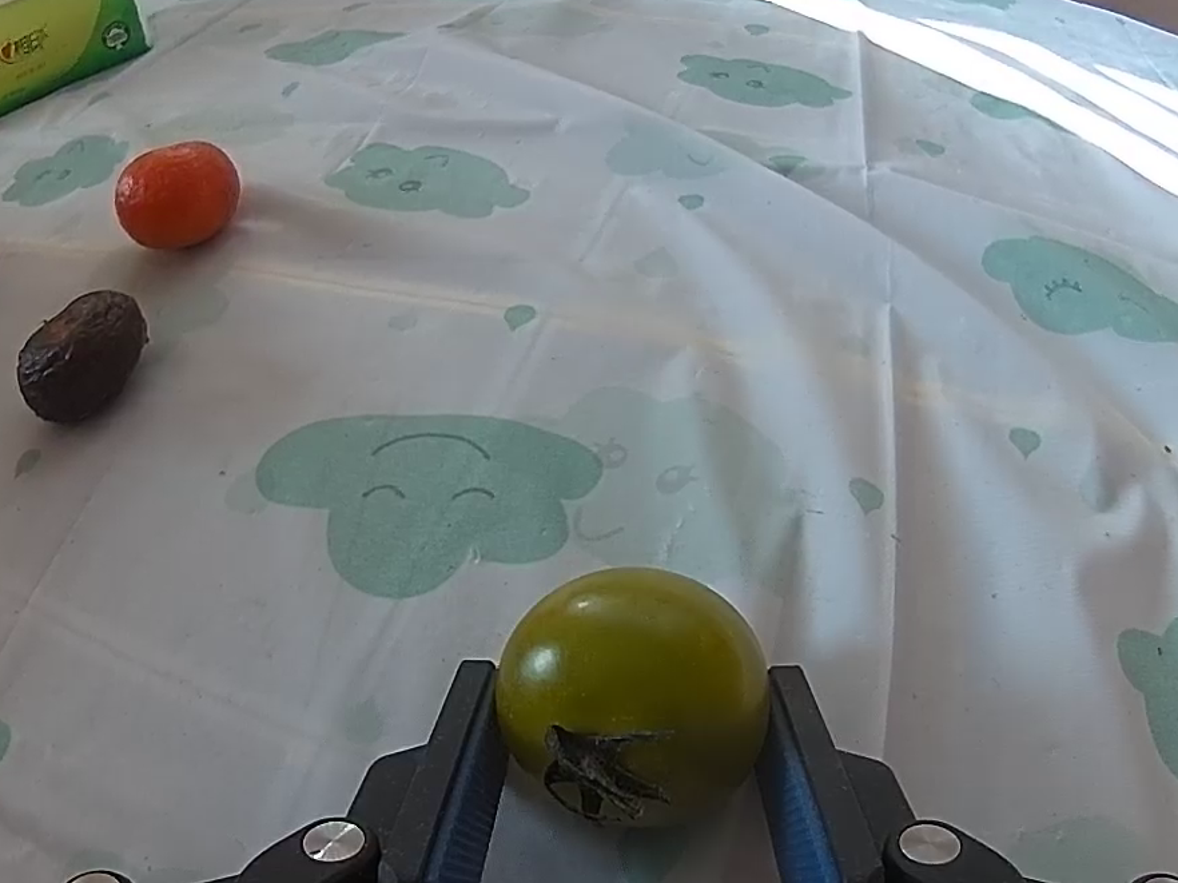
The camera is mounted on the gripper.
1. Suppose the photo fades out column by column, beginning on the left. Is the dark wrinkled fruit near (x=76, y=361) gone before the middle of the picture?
Yes
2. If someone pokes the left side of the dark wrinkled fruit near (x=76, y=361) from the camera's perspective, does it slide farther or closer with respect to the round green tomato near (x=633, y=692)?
Closer
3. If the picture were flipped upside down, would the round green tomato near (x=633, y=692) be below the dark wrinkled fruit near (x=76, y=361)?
No
